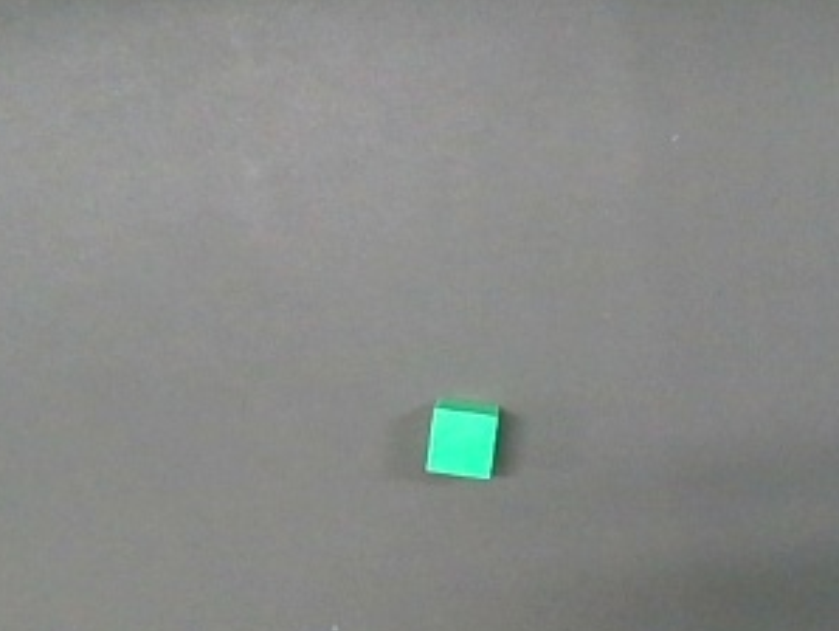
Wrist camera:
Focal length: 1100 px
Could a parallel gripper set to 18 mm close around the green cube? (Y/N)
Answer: N.
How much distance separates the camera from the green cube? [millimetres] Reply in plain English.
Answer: About 605 mm from the camera.
